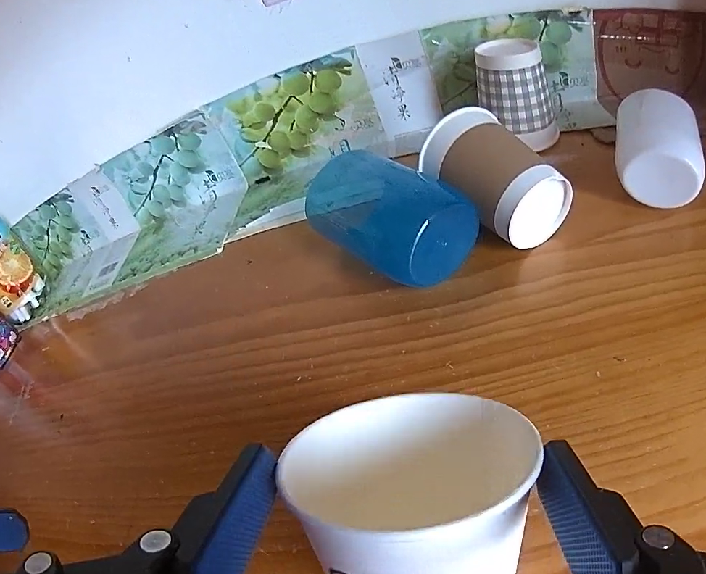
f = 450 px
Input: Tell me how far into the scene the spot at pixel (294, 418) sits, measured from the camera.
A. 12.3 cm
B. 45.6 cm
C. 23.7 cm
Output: C.
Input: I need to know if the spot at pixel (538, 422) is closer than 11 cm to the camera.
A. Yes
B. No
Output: B.
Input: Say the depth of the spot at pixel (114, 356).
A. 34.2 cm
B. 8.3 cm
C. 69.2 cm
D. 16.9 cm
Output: A.
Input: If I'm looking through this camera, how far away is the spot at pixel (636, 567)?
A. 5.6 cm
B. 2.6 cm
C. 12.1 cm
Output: A.
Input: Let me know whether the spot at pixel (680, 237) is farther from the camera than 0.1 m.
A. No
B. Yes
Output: B.
